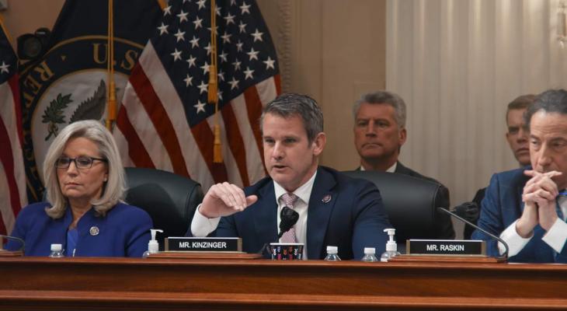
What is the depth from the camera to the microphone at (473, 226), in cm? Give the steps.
Opposite edges: (441, 207), (507, 257)
Physical size parallel to the image plane: about 28.1 cm
Apparent size = sqrt((507 - 441)^2 + (257 - 207)^2) = 83 px
Focal length: about 1770 px
Depth = focal length * physical size / apparent size = 1770 * 28.1 / 83 = 599.2 cm
